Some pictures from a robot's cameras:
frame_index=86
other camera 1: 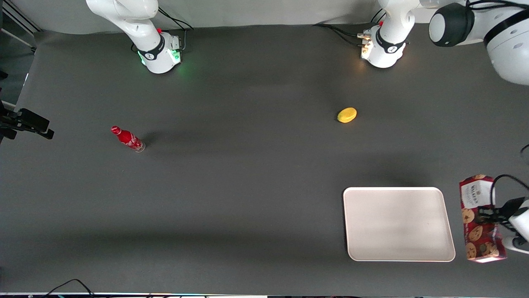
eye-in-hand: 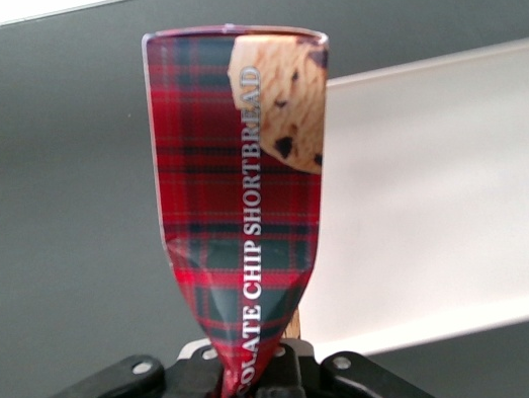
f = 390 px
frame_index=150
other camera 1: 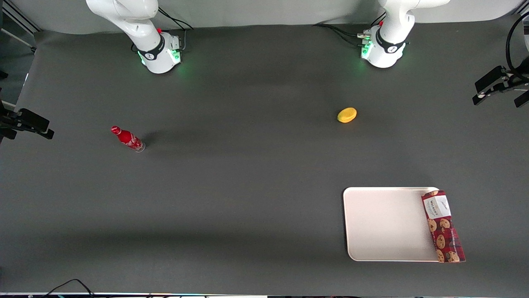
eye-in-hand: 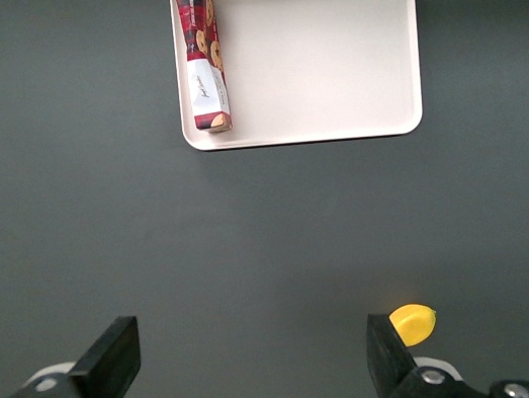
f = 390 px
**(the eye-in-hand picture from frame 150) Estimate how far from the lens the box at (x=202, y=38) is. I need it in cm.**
Looks like 54.2 centimeters.

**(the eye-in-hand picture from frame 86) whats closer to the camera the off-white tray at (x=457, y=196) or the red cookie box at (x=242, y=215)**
Should be the red cookie box.

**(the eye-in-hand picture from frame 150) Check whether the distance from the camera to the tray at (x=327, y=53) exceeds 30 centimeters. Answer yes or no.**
Yes

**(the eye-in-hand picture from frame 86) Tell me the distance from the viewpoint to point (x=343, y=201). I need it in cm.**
Around 38.2 centimeters.

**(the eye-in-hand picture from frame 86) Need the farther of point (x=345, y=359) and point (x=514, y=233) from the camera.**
Point (x=514, y=233) is deeper.

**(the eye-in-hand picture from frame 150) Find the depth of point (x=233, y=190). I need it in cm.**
61.6 centimeters, roughly.

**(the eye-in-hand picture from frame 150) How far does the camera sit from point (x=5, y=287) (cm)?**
Its depth is about 63.8 centimeters.

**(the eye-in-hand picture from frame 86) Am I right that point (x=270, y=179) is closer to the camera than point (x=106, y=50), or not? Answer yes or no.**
Yes

